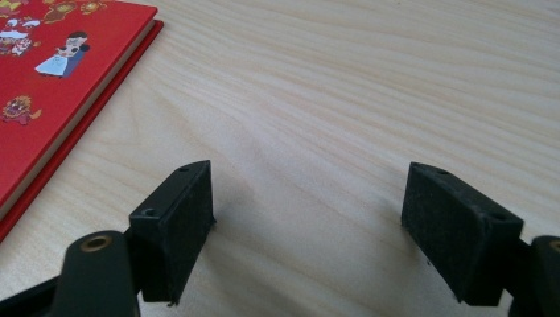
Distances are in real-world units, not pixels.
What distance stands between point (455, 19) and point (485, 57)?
3.2cm

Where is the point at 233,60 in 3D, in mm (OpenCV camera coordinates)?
(-24, -50, 147)

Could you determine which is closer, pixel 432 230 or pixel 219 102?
pixel 432 230

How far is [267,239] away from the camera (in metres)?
0.10

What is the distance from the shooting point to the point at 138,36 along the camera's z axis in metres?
0.14

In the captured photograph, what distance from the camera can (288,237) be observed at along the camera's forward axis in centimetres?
10.2

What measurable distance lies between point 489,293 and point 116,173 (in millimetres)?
126

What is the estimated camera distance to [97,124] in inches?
4.98

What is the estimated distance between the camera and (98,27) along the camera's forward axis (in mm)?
143

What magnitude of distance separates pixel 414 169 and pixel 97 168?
118mm

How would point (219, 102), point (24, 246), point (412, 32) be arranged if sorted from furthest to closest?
1. point (412, 32)
2. point (219, 102)
3. point (24, 246)

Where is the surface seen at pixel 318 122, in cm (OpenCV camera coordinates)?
(1.7, -1.6, 12.7)

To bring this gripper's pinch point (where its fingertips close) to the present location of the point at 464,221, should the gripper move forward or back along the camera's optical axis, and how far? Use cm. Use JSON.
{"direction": "back", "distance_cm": 4.6}

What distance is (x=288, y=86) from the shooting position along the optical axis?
0.14 metres

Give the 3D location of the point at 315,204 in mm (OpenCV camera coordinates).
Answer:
(13, 17, 108)

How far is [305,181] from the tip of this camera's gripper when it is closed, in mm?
3

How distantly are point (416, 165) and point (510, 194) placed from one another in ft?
0.18

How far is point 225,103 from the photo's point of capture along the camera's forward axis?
133mm

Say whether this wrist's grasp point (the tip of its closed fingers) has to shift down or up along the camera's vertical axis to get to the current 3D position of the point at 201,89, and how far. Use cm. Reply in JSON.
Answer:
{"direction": "up", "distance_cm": 4.0}

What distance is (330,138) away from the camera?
123 mm

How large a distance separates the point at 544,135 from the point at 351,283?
10.8cm

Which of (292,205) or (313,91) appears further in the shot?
(313,91)

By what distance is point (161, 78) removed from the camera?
0.14m

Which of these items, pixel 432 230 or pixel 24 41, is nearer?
pixel 432 230

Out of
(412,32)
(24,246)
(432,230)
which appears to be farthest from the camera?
(412,32)

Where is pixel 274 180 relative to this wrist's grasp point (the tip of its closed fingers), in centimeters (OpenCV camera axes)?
(-1.1, 0.2, 0.1)
